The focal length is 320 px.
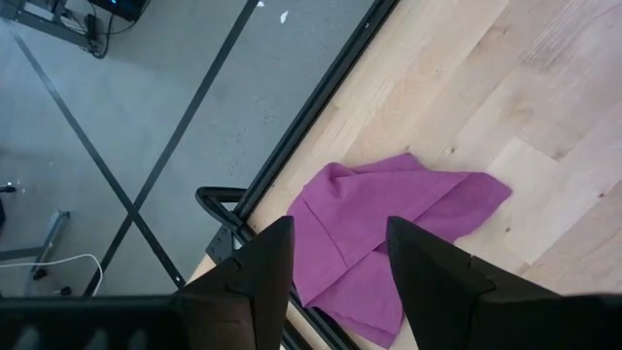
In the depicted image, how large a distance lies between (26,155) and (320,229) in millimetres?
3350

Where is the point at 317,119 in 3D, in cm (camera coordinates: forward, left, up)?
(43.8, -0.5, 8.2)

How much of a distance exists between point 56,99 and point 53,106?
62mm

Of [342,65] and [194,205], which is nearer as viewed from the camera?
[342,65]

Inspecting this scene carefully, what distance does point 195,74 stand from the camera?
1758 mm

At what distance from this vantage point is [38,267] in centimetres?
240.1

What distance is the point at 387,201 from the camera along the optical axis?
359 millimetres

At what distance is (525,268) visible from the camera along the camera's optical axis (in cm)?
32.1

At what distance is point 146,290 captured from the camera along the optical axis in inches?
73.28

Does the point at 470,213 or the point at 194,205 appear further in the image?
the point at 194,205

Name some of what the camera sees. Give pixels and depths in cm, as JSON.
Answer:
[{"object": "crumpled purple cloth", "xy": [362, 209], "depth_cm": 37.0}]

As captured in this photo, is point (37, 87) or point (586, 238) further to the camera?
point (37, 87)

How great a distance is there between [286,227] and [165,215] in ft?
6.307

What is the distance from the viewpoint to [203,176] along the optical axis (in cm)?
168.2

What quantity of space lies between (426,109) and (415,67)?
5.4 centimetres

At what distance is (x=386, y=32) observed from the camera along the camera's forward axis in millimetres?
399

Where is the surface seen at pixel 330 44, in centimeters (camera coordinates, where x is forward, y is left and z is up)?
(136.1, -7.5, 58.2)

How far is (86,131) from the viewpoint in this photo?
225.6 centimetres
